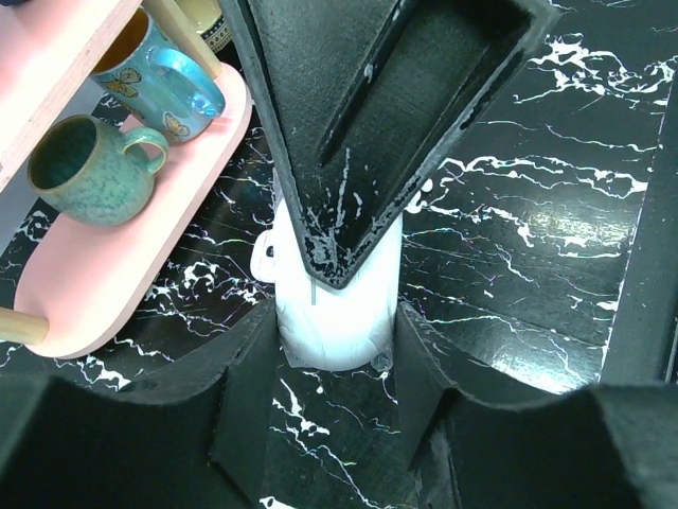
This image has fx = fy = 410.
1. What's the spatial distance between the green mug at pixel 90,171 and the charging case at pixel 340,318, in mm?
approximately 367 millimetres
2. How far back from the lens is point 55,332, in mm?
approximately 438 millimetres
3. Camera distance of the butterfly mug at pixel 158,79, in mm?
approximately 398 millimetres
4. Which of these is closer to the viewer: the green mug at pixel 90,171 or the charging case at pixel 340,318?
the charging case
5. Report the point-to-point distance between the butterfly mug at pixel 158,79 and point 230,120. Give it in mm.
approximately 91 millimetres
